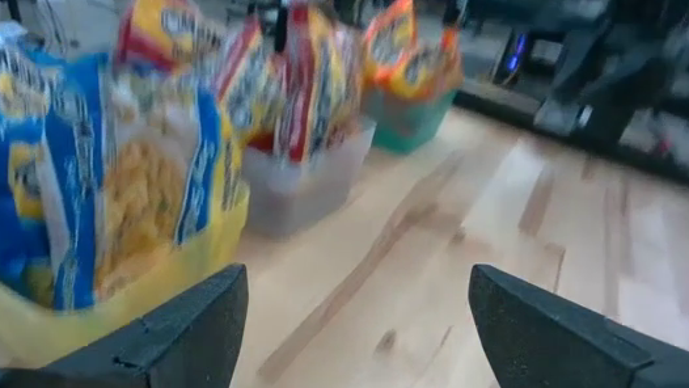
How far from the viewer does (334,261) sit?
1.008ft

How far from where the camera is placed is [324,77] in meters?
0.288

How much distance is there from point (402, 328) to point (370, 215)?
0.399 ft

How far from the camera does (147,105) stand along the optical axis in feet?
0.532

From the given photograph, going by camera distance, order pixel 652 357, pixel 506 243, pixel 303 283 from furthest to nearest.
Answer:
1. pixel 506 243
2. pixel 303 283
3. pixel 652 357

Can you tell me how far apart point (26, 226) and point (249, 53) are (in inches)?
8.20

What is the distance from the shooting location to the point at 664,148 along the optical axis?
0.586 meters

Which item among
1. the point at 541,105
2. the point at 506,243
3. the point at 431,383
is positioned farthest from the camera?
the point at 541,105

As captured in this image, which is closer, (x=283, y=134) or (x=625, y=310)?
(x=283, y=134)

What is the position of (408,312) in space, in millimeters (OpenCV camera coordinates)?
(41, 78, 278)

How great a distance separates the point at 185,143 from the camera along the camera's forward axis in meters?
0.183

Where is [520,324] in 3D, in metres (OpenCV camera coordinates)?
(0.035, 0.026, 0.084)

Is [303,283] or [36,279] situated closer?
[36,279]

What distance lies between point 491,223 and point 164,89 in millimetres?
311

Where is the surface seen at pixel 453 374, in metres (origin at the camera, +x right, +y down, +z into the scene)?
(0.063, 0.104, 0.243)

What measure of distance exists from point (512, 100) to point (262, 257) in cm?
53.9

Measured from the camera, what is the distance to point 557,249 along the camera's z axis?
1.242ft

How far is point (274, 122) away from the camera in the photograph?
12.31 inches

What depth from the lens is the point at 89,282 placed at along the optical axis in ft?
0.533

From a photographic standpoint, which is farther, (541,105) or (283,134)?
(541,105)

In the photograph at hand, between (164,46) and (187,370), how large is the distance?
309mm

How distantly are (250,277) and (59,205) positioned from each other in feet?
0.442

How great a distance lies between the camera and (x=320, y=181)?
313 millimetres
